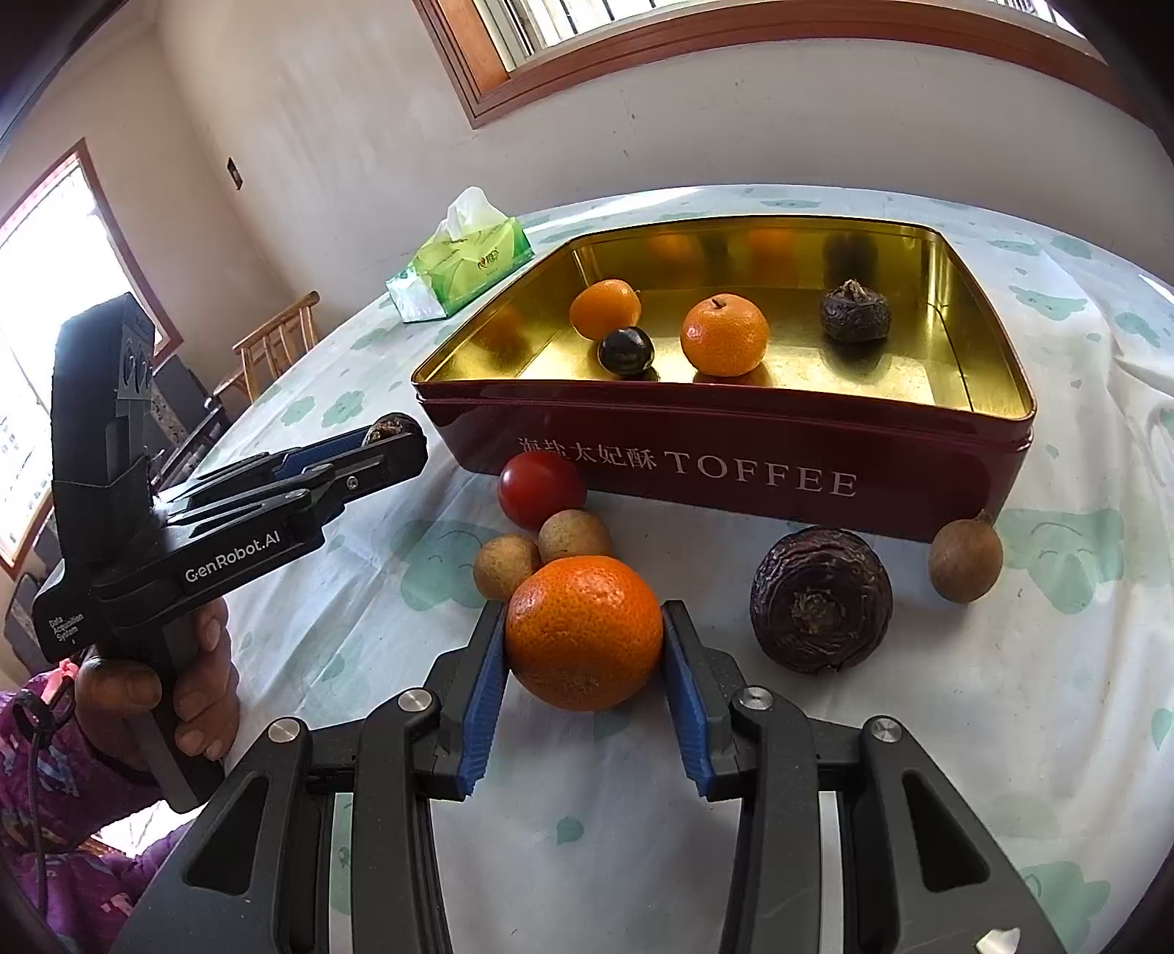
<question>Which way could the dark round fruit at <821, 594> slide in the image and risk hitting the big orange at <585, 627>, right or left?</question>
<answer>left</answer>
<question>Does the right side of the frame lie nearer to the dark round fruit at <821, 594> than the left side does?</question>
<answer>yes</answer>
